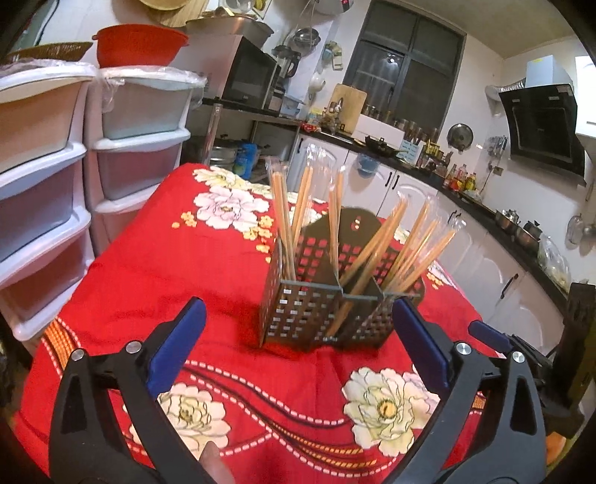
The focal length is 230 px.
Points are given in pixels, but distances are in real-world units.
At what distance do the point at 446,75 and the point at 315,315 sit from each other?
2.795 meters

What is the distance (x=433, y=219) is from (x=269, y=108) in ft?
3.540

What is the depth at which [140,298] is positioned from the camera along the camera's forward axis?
232 mm

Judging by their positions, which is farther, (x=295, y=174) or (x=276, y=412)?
(x=295, y=174)

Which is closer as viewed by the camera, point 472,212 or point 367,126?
point 472,212

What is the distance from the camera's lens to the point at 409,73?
176.0cm

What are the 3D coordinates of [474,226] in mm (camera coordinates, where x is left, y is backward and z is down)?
(-1023, -1042, -67)

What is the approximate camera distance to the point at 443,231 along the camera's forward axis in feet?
0.789

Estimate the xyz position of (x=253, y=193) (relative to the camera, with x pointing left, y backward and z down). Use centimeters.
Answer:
(10.8, -55.4, -10.8)

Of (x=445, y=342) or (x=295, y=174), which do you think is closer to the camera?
(x=445, y=342)

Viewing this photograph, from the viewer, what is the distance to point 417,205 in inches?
67.51

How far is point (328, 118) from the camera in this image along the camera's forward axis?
1.897 meters

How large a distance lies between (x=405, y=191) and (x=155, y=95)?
5.842ft

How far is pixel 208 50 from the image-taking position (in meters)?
0.568

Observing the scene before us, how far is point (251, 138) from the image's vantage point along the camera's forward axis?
5.839 feet

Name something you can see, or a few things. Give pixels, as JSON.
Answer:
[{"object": "red basin", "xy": [139, 42]}]

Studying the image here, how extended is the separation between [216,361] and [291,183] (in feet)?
5.867

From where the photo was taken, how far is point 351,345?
27.3cm
